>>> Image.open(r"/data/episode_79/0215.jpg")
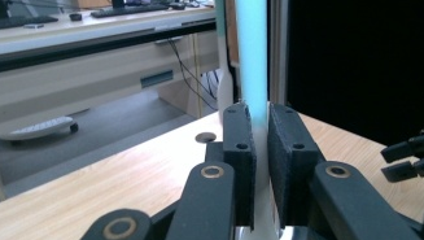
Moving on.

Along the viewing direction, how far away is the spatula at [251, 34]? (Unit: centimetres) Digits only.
9.6
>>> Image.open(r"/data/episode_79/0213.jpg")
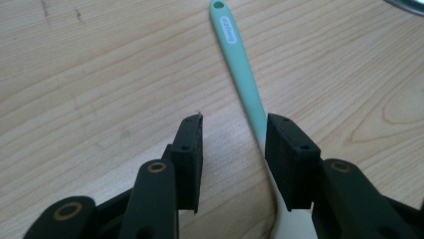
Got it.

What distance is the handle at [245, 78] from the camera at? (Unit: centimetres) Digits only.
13.6
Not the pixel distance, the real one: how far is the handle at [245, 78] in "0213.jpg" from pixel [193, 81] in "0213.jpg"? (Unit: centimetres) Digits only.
3.3
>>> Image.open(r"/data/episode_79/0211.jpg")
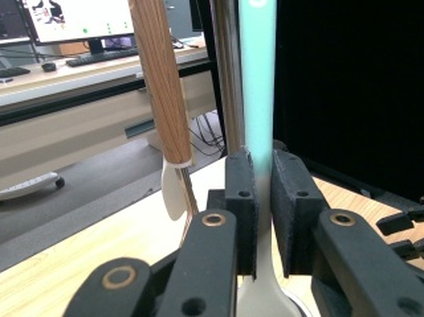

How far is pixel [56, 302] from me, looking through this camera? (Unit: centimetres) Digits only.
43.5
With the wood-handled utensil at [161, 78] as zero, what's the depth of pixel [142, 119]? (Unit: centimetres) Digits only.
146.9
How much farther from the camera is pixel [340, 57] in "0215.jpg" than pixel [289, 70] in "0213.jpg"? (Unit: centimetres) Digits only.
102.8
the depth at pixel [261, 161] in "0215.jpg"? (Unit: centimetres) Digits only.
10.8
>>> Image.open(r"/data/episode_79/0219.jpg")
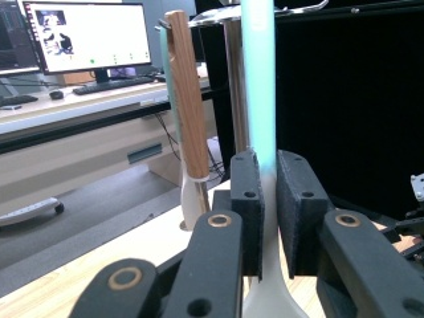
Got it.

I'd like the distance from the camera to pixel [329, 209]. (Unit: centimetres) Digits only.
7.5
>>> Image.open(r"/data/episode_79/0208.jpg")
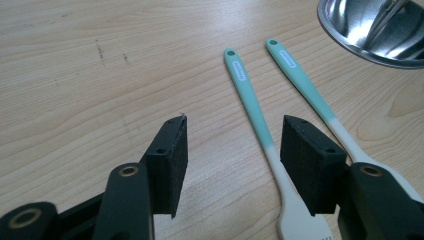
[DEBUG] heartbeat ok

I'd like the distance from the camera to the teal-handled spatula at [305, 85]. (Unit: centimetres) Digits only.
19.6
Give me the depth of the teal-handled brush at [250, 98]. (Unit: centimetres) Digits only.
18.6
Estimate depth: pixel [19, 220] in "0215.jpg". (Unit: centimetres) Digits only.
48.0
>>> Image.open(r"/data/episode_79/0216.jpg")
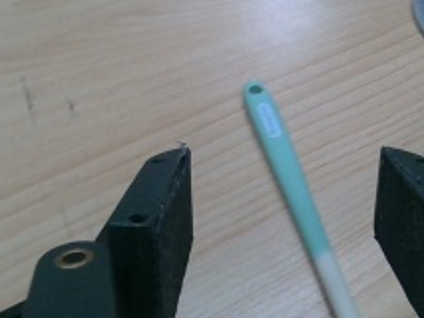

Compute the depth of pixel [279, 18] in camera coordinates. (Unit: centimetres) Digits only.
28.5
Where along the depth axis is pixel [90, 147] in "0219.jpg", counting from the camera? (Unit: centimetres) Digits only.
149.5
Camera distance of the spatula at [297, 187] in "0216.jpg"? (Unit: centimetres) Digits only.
19.8
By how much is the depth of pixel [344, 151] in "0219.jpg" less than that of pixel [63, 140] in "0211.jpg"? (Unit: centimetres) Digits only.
22.5
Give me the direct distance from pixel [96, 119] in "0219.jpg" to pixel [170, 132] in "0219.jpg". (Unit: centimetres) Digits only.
61.2
